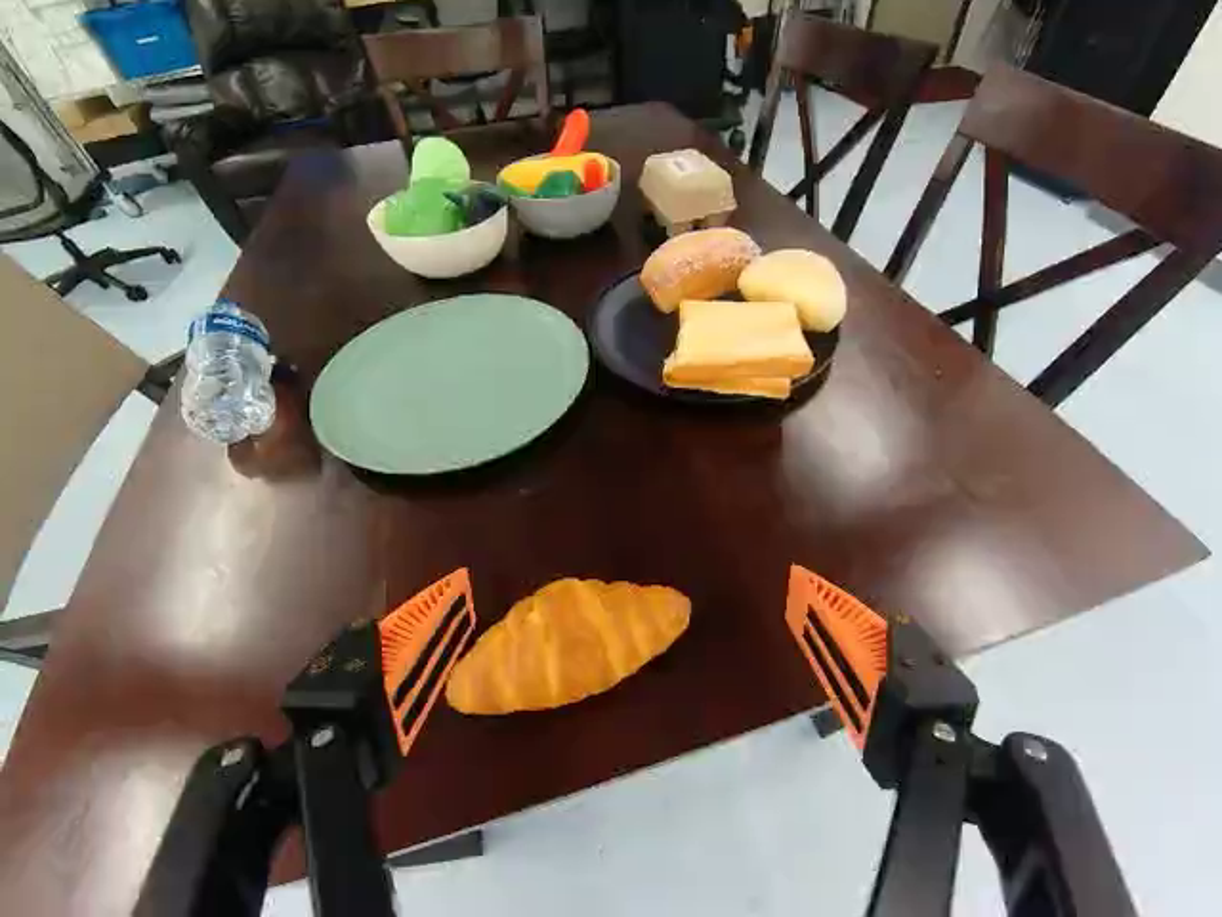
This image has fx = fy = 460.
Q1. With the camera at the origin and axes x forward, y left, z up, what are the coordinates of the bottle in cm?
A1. 38.4, 34.4, 7.6

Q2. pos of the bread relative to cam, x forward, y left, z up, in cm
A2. 24.5, 2.9, -8.7

